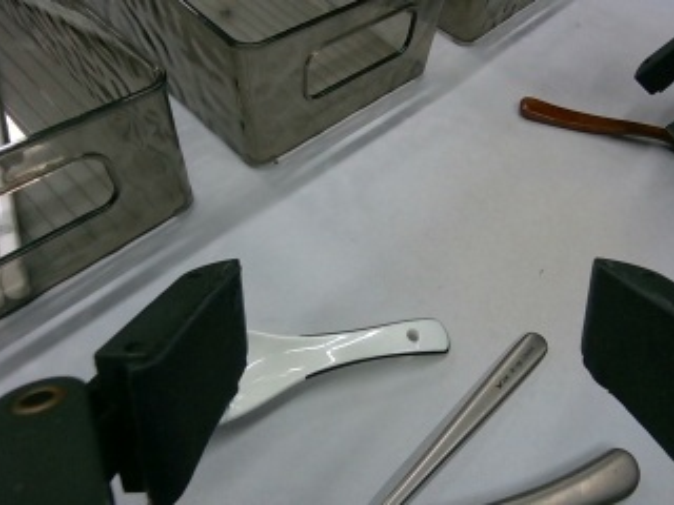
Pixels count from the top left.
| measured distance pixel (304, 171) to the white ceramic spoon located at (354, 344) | 110 mm. |
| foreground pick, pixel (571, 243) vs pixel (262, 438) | Pixel (262, 438). |
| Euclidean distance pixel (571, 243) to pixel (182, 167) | 210 mm. |
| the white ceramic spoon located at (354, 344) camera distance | 197 mm. |
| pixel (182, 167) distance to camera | 218 mm. |
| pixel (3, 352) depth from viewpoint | 197 mm. |
